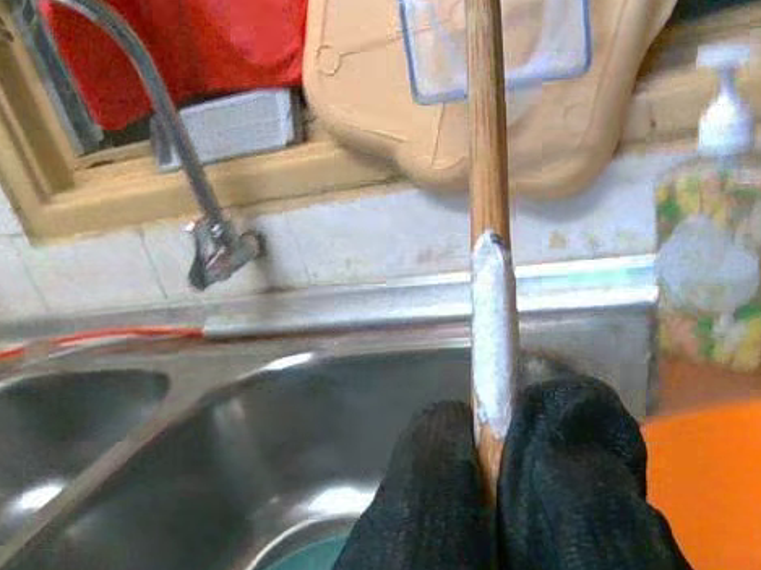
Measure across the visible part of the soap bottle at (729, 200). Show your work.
Actual size ≈ 18.0 cm
Edges: (721, 366), (737, 45)
Size in the image = √((737 − 721)² + (366 − 45)²) = 321 px
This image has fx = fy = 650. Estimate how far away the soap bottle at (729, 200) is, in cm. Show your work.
Distance = focal length × actual size / size in the image = 650 × 18.0 / 321 = 36.4 cm
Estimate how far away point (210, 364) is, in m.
0.607
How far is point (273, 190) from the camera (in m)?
0.622
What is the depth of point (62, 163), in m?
0.752
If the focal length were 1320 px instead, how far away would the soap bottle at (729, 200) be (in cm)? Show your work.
Distance = focal length × actual size / size in the image = 1320 × 18.0 / 321 = 74.0 cm
